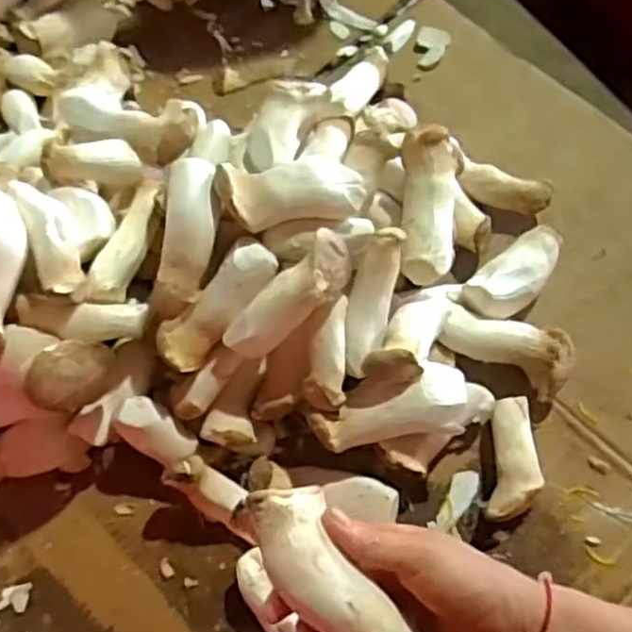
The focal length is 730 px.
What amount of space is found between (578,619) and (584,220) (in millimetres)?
357

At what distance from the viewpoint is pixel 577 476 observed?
54.7 centimetres

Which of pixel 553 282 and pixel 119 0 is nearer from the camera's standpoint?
pixel 553 282

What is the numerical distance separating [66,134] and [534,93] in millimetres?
409

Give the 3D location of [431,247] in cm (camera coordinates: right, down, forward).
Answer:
(8.4, -4.9, 53.1)

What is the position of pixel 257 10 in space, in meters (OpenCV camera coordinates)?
(-0.059, -0.305, 0.740)

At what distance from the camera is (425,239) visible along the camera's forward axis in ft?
1.747

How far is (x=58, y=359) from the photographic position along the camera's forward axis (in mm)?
477

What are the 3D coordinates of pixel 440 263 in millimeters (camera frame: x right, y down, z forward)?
(91, -38, 532)

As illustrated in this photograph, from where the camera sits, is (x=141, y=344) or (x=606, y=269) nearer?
(x=141, y=344)

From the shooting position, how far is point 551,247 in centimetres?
58.6

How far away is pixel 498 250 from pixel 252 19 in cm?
34.6

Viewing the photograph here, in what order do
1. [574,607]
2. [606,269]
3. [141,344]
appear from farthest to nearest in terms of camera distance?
[606,269] → [141,344] → [574,607]

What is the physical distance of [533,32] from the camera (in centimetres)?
162.2

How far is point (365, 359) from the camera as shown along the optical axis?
1.654 ft

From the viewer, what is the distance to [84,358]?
0.487 metres

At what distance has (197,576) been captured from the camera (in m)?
0.535

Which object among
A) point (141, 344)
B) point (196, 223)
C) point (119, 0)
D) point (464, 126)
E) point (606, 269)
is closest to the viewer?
point (196, 223)

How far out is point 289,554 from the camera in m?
0.387

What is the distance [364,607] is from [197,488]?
0.177 meters

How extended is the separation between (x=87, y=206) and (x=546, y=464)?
0.392 m

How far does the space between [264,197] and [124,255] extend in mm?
112

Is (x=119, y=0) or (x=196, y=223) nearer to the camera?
(x=196, y=223)
